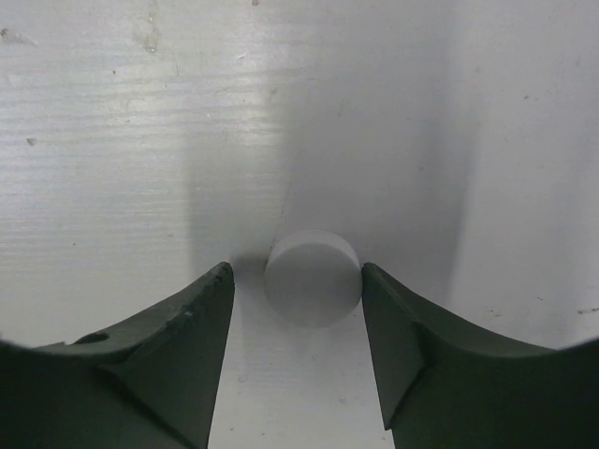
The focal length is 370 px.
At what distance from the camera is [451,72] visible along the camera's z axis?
128 mm

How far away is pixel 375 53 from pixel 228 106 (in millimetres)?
55

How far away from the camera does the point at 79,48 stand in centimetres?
12.7

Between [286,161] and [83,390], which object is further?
[286,161]

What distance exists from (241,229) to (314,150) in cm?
4.3

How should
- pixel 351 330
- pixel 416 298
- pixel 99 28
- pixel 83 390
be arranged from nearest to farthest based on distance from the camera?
pixel 83 390
pixel 416 298
pixel 99 28
pixel 351 330

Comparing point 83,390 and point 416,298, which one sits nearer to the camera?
point 83,390

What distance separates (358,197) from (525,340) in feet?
0.331

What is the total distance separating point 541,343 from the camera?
0.161m

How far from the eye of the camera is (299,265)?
0.143 metres

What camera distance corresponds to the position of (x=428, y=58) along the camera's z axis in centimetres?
12.6

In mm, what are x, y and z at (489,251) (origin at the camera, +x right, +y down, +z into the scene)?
(77, 10, 148)

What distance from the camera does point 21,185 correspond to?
5.62 inches

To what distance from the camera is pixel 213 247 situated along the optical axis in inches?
5.88

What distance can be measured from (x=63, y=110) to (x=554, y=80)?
0.178 meters

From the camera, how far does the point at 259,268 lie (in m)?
0.152

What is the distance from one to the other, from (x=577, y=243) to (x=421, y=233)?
6.4 cm

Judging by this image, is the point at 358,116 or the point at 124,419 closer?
the point at 124,419

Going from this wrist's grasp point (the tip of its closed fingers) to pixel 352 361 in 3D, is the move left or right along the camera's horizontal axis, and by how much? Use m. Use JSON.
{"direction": "right", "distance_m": 0.025}

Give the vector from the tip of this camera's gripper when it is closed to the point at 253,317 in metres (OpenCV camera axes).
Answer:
(-0.019, 0.022, 0.010)

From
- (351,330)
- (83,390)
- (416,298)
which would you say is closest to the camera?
(83,390)

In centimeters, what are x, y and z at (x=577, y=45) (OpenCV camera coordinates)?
(9.5, -6.2, 12.4)

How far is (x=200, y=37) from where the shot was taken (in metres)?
0.126

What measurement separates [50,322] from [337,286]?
0.130 meters

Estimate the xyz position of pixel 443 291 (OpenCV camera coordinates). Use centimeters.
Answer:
(6.0, 2.7, 15.4)

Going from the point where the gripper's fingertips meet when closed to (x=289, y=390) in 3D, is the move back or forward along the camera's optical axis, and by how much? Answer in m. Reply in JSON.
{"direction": "forward", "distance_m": 0.022}

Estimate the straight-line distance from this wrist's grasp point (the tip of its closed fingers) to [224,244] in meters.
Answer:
0.032
